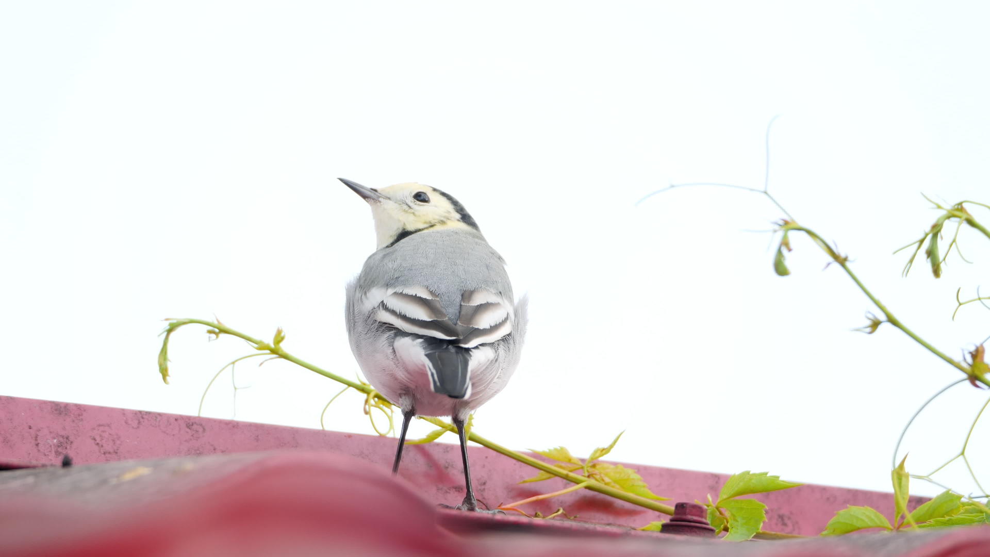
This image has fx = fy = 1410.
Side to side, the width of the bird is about 45 millimeters.
